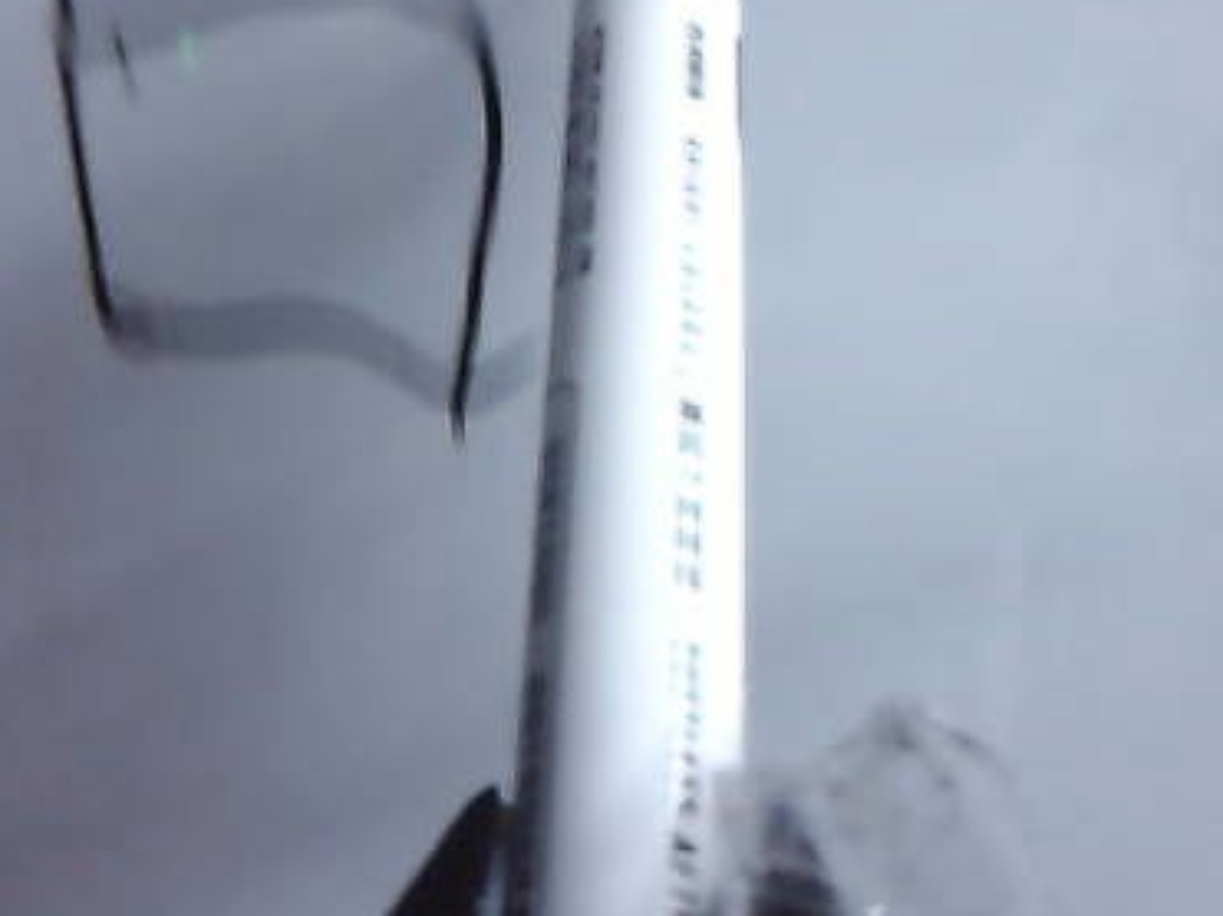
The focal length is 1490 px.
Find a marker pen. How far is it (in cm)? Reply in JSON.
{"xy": [631, 729], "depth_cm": 8.6}
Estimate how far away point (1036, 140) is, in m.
0.195
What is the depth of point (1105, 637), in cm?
23.0
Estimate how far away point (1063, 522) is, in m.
0.222
